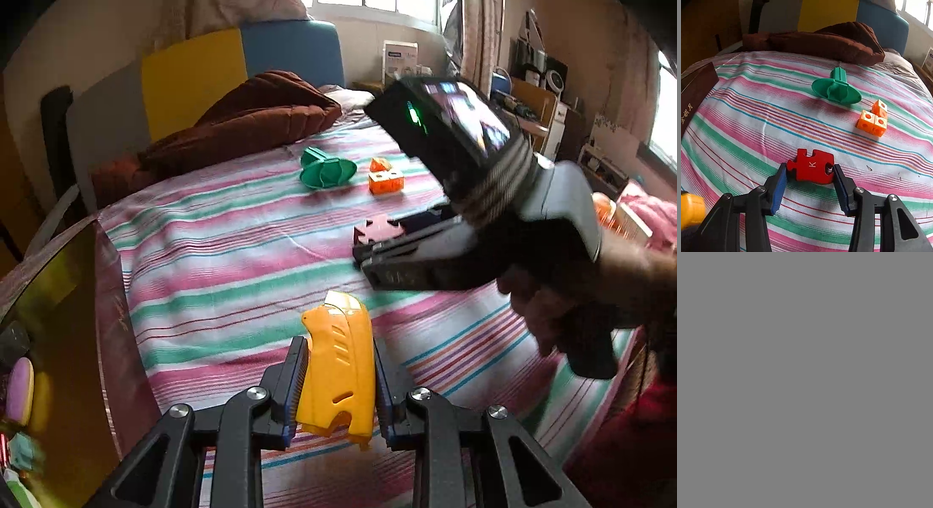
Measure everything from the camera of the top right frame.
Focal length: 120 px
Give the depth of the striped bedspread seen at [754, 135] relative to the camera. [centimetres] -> 13.7 centimetres
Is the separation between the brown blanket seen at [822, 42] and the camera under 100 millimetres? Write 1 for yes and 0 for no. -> 0
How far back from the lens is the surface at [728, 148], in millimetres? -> 123 millimetres
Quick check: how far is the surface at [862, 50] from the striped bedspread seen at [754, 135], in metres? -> 0.284 metres
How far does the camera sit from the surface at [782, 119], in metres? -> 0.154 metres
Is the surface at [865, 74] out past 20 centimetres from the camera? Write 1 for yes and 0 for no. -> 1
